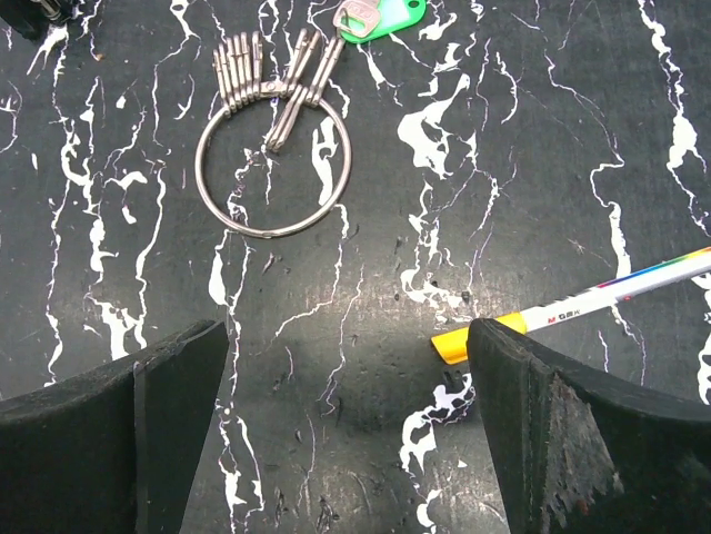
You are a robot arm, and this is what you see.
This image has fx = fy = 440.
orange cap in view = YES
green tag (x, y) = (x=378, y=18)
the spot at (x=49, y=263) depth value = 9.3 inches
